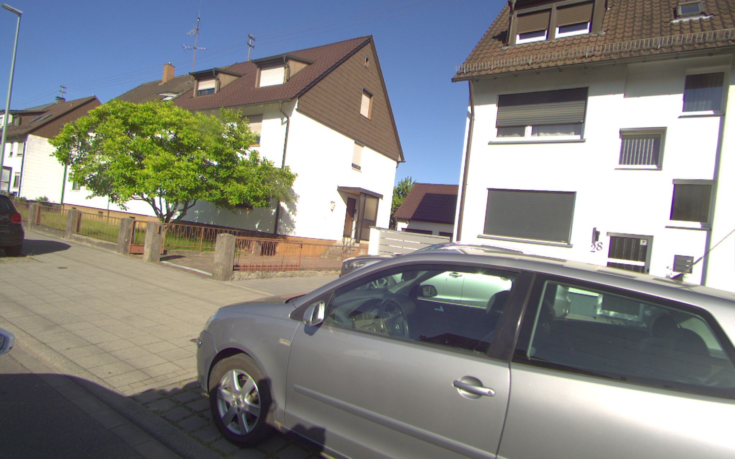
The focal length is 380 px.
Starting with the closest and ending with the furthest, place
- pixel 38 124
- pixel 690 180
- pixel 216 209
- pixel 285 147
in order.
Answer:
pixel 690 180
pixel 285 147
pixel 216 209
pixel 38 124

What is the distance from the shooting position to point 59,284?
262 inches

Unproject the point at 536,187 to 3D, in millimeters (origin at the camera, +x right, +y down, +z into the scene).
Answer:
(4650, -1398, 10510)

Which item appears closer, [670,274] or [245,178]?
[670,274]

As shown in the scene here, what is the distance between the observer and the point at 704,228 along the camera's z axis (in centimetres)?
880

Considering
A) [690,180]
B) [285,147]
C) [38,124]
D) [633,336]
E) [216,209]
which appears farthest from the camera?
[38,124]

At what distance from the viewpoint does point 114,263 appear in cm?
922

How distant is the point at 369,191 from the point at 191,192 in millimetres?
8551

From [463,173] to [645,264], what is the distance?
17.1 ft

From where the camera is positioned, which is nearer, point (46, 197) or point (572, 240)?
point (572, 240)

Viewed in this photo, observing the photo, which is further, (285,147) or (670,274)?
(285,147)

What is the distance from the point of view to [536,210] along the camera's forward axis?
10.6m

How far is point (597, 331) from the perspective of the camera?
8.90ft

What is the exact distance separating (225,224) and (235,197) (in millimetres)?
5743

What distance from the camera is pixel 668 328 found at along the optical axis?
206 cm

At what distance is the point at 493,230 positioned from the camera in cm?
1114

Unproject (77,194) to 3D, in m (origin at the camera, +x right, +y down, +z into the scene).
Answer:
(-20.18, -3.00, 26.09)

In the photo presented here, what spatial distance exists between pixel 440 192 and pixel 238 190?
18.6 m

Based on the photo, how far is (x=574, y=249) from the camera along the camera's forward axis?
9.96 metres

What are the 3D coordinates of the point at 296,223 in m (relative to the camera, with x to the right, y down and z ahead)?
(-3.14, -0.69, 16.32)

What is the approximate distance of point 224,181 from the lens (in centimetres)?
1399

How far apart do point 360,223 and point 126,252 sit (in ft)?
34.2

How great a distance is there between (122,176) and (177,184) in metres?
2.13
